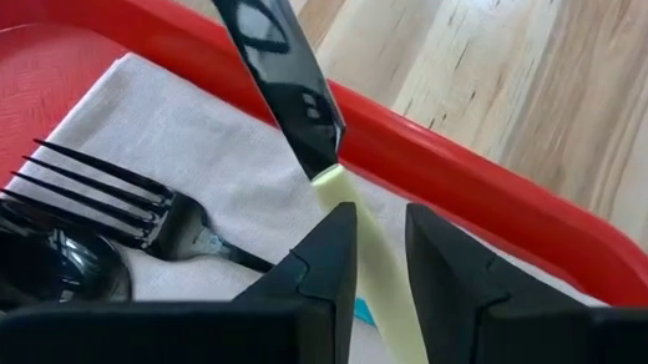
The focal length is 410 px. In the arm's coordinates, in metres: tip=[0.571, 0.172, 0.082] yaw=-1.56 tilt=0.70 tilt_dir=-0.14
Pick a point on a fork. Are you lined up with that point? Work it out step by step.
Fork: pixel (180, 229)
Spot straight below the gripper: (355, 252)
Error right in the image ≈ -0.070 m
Error up in the image ≈ 0.006 m
Image right, in the arm's axes = (cos(yaw), sin(yaw)) = (cos(-1.56), sin(-1.56)) = (0.011, -1.000)
Image up, in the arm's axes = (-sin(yaw), cos(yaw)) = (1.000, 0.011)
Move = error right * image right + error up * image up = -0.070 * (0.011, -1.000) + 0.006 * (1.000, 0.011) = (0.005, 0.070) m
Goal = tip + move = (0.571, 0.172) + (0.005, 0.070) = (0.576, 0.242) m
Distance to move = sqrt(0.005^2 + 0.070^2) = 0.070 m
Lined up (within 0.02 m)? 0.070 >= 0.02, so no
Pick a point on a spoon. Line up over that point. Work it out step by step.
Spoon: pixel (24, 263)
Spot straight below the gripper: (355, 252)
Error right in the image ≈ -0.112 m
Error up in the image ≈ -0.009 m
Image right, in the arm's axes = (cos(yaw), sin(yaw)) = (cos(-1.56), sin(-1.56)) = (0.011, -1.000)
Image up, in the arm's axes = (-sin(yaw), cos(yaw)) = (1.000, 0.011)
Move = error right * image right + error up * image up = -0.112 * (0.011, -1.000) + (-0.009) * (1.000, 0.011) = (-0.010, 0.112) m
Goal = tip + move = (0.571, 0.172) + (-0.010, 0.112) = (0.561, 0.284) m
Distance to move = sqrt((-0.010)^2 + 0.112^2) = 0.112 m
Already lined up (within 0.02 m)? 0.112 >= 0.02, so no
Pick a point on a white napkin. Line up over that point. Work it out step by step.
White napkin: pixel (136, 125)
Spot straight below the gripper: (355, 252)
Error right in the image ≈ -0.090 m
Error up in the image ≈ 0.047 m
Image right, in the arm's axes = (cos(yaw), sin(yaw)) = (cos(-1.56), sin(-1.56)) = (0.011, -1.000)
Image up, in the arm's axes = (-sin(yaw), cos(yaw)) = (1.000, 0.011)
Move = error right * image right + error up * image up = -0.090 * (0.011, -1.000) + 0.047 * (1.000, 0.011) = (0.046, 0.091) m
Goal = tip + move = (0.571, 0.172) + (0.046, 0.091) = (0.617, 0.263) m
Distance to move = sqrt(0.046^2 + 0.091^2) = 0.102 m
Already lined up (within 0.02 m)? 0.102 >= 0.02, so no
